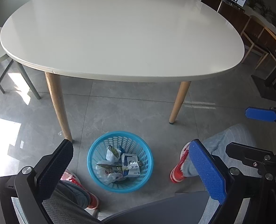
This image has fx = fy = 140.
Query: What distance is the blue plastic basket at column 143, row 177 from the camera at?
Result: Approx. 54.6 centimetres
Query: pixel column 205, row 85 or the small white box at column 130, row 161 nearer to camera
Result: The small white box at column 130, row 161
Query: how far away is pixel column 187, row 29 from the camera in this shot
Result: Approx. 24.3 centimetres
Query: Estimate the camera's range to pixel column 70, row 174.
Result: Approx. 61.8 centimetres
